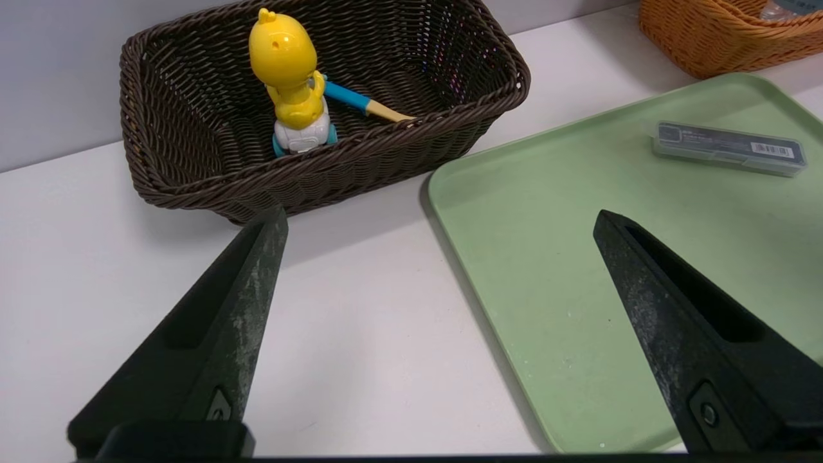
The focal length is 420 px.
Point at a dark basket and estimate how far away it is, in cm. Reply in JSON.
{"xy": [334, 161], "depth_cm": 28.6}
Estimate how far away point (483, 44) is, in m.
0.354
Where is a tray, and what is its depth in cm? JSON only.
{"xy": [565, 269], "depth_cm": 33.6}
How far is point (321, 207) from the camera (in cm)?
38.1
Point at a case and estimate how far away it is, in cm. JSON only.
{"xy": [729, 148], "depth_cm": 37.3}
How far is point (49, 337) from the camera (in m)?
0.328
